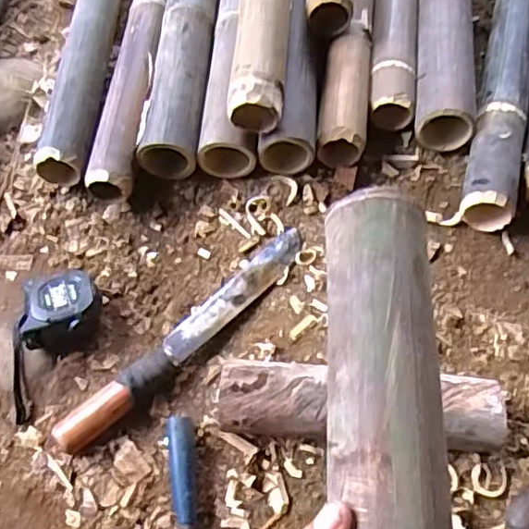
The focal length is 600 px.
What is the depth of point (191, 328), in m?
0.646
